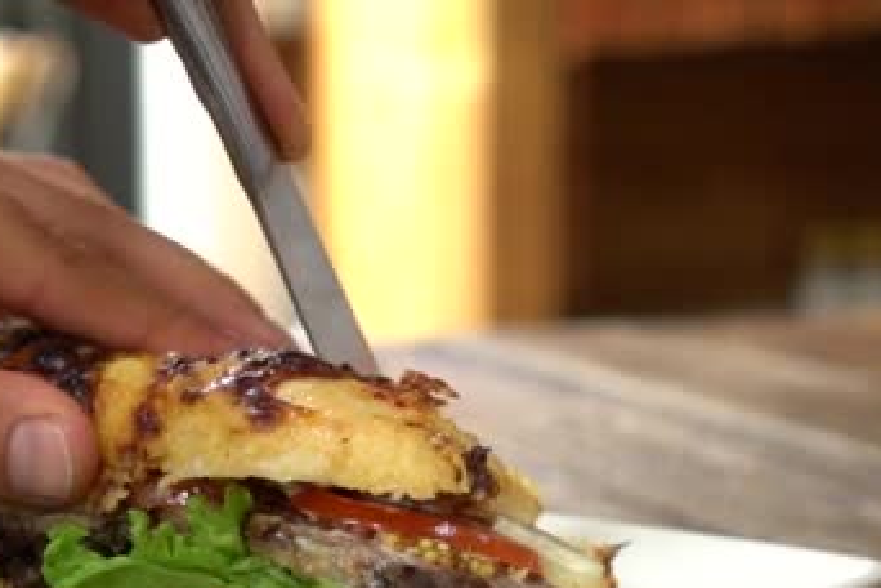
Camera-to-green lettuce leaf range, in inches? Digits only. 23.3
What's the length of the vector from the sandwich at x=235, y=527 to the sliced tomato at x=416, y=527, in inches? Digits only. 1.5
